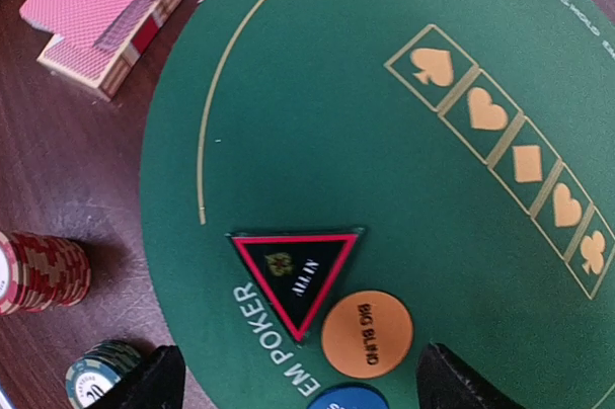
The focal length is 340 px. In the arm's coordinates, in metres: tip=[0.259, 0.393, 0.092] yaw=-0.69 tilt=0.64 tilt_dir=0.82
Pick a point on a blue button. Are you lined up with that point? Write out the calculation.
Blue button: pixel (353, 407)
Where the gripper would land if it went straight down: (294, 324)
Gap right in the picture: about 0.031 m
Gap up in the picture: about -0.051 m
Picture right, in the arm's axes = (cos(yaw), sin(yaw)) = (cos(-0.69), sin(-0.69)) = (0.771, -0.637)
Picture up, in the arm's axes = (-sin(yaw), cos(yaw)) = (0.637, 0.771)
Move = gap right * picture right + gap up * picture up = 0.031 * (0.771, -0.637) + (-0.051) * (0.637, 0.771) = (-0.009, -0.059) m
New position = tip + move = (0.259, 0.393) + (-0.009, -0.059) = (0.250, 0.334) m
Distance to move = sqrt((-0.009)^2 + (-0.059)^2) = 0.060 m
Lined up (within 0.02 m)? 0.060 >= 0.02, so no
